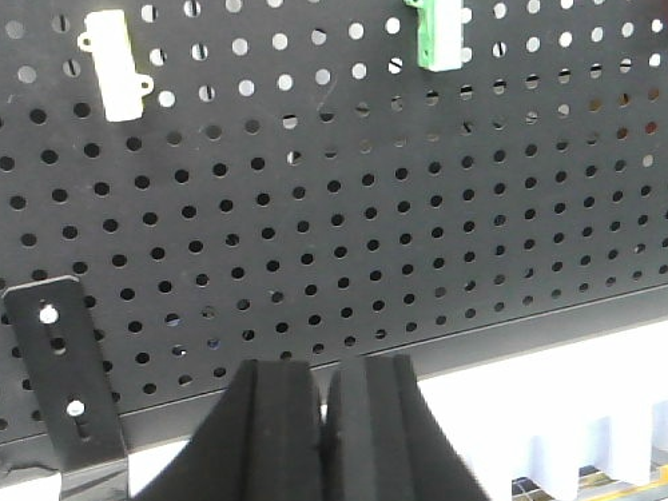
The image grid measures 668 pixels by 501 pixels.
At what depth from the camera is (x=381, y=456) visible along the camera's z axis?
0.08m

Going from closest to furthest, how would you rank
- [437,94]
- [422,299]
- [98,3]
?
[98,3] < [437,94] < [422,299]

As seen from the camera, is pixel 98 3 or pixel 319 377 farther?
pixel 319 377

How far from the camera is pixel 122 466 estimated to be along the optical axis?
0.30 metres

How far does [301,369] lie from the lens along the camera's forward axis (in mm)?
104

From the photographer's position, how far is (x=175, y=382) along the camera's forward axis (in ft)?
1.00

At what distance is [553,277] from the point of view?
34.0cm

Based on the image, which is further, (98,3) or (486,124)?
(486,124)

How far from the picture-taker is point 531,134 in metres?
0.31

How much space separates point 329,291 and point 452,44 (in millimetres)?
122

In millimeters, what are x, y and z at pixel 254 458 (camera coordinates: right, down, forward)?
(-10, 25, 81)

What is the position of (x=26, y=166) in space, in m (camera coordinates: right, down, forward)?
(-0.120, -0.033, 0.255)

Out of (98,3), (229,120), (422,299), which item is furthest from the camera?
(422,299)

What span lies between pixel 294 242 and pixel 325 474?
0.718 ft

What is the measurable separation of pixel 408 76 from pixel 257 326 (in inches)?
5.18

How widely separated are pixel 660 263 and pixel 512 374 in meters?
0.10

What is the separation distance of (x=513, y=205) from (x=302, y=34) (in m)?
0.13

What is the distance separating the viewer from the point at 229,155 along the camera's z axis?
0.904 feet

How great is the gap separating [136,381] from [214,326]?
0.04 meters

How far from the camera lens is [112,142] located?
0.26m

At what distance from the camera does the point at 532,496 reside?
4.580ft

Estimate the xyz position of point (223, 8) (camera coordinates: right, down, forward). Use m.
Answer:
(-0.043, -0.095, 0.256)
